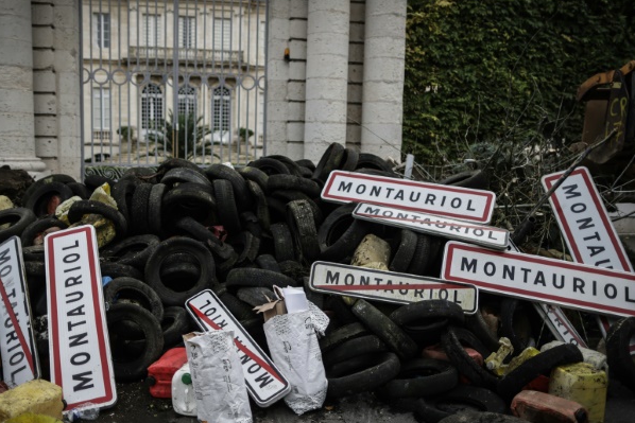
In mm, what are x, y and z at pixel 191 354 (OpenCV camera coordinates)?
(-719, 819, 3133)

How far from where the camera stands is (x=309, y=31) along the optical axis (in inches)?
375

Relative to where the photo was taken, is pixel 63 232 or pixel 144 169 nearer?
pixel 63 232

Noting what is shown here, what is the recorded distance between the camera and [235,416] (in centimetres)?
316

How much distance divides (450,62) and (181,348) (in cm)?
863

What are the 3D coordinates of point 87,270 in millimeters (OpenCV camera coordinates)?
(-1669, 431, 3969)

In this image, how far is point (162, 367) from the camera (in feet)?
11.9

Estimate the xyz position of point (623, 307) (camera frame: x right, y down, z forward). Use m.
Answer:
(2.34, 0.74, 4.35)

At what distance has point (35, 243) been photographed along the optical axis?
4680 mm

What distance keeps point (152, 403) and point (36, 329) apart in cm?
109

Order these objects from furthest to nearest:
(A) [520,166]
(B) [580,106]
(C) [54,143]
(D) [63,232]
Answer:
(B) [580,106] > (C) [54,143] > (A) [520,166] > (D) [63,232]

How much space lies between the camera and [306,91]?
969cm

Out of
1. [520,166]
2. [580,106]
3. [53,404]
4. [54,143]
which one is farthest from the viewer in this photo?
[580,106]

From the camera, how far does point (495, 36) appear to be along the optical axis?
36.1 feet

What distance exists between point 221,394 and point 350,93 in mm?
7769

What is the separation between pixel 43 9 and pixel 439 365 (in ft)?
26.8

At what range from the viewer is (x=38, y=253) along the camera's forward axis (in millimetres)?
4247

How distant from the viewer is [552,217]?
5.43m

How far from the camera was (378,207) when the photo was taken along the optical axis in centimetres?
501

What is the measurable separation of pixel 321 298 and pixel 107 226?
2.05 meters

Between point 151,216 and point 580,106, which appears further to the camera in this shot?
point 580,106

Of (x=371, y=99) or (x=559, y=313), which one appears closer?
(x=559, y=313)

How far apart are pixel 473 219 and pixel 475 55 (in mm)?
6902
